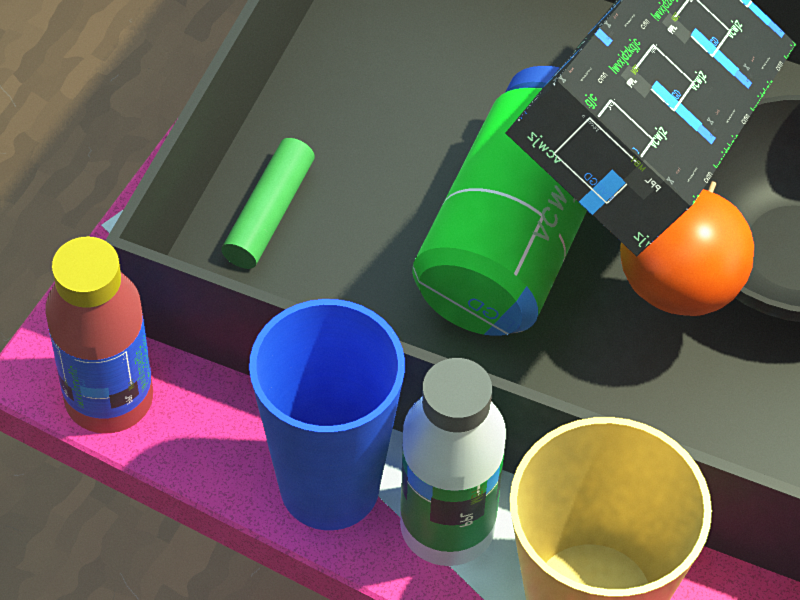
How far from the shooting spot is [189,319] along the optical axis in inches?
45.08

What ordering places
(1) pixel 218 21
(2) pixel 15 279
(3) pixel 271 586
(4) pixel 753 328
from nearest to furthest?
(4) pixel 753 328 < (3) pixel 271 586 < (2) pixel 15 279 < (1) pixel 218 21

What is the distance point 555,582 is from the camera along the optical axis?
3.300ft

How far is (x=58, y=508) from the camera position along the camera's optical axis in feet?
5.96

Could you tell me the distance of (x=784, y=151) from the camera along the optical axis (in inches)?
48.04

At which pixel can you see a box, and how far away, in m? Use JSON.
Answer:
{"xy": [651, 108], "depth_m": 1.057}

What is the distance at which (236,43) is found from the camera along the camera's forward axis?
118.9 cm

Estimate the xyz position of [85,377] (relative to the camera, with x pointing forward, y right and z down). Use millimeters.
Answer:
(1103, -148, 36)

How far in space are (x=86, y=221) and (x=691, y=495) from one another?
1.01m

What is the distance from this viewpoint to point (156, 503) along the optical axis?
3.769 feet

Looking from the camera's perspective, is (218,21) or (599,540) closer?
(599,540)

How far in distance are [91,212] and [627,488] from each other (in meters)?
0.97

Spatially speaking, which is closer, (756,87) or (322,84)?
(756,87)

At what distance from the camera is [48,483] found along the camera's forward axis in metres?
1.83

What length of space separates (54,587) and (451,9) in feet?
2.24

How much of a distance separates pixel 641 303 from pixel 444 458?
201 mm

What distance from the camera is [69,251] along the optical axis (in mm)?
1065

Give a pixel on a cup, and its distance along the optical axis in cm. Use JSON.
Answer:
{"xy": [607, 513], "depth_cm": 109.4}

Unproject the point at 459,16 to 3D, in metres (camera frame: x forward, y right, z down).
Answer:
(1.289, 0.033, -0.155)
